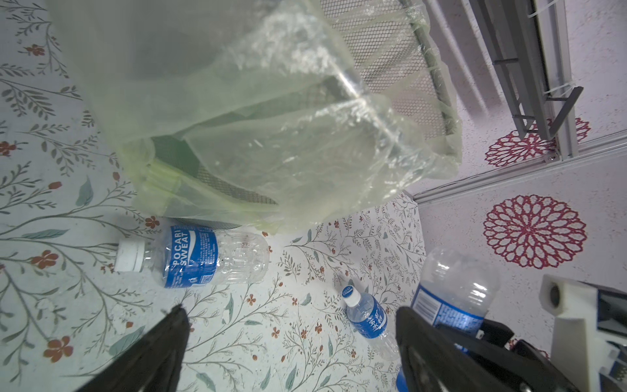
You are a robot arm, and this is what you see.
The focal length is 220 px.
Question: In 3D, how far are the fingertips from the Pocari Sweat bottle? A rough figure will do.
Answer: 17 centimetres

